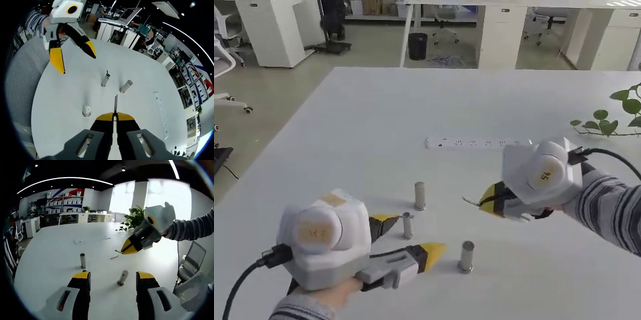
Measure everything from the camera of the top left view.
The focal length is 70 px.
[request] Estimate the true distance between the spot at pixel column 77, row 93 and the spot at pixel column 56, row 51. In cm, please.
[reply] 16
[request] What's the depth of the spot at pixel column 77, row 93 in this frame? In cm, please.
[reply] 21
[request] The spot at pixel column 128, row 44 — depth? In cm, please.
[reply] 189
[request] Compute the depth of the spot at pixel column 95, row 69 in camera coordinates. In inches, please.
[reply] 12
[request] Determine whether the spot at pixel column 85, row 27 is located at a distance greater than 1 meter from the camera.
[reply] Yes
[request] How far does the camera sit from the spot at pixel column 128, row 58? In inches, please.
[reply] 18
